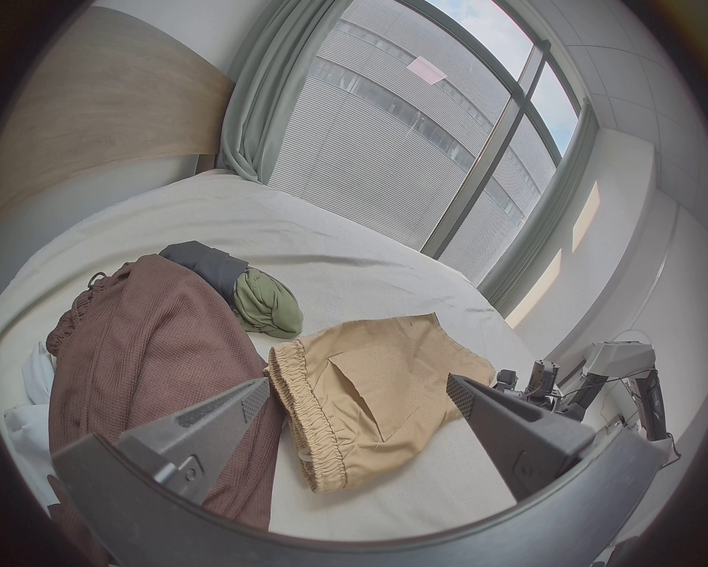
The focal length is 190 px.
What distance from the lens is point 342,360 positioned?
0.240 m

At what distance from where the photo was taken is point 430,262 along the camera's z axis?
4.156 feet

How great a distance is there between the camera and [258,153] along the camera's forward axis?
823mm

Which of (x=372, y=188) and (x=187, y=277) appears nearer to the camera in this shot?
(x=187, y=277)

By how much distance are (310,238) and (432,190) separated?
1098 mm

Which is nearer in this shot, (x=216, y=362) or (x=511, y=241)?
(x=216, y=362)

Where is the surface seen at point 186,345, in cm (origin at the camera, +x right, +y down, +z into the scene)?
(-16.8, 6.3, 14.8)

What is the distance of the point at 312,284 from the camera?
1.373 feet

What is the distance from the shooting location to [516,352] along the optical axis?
2.299ft

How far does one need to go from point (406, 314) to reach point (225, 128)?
1.121 m

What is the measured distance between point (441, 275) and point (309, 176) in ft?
3.263

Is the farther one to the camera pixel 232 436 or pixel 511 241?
pixel 511 241

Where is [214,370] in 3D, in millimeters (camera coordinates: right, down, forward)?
(-141, 88, 157)

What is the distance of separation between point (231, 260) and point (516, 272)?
7.283 feet

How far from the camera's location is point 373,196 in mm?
1200

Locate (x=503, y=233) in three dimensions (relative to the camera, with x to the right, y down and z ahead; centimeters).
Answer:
(138.5, -45.7, 145.2)

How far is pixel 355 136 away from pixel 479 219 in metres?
1.139

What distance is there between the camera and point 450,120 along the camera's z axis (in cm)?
95.4

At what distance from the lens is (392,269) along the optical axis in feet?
2.427

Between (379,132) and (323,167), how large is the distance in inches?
16.12

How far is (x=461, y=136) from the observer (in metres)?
1.022

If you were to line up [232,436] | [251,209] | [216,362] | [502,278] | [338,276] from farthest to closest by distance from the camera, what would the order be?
[502,278]
[251,209]
[338,276]
[216,362]
[232,436]

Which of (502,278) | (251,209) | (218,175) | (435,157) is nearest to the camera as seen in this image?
(251,209)
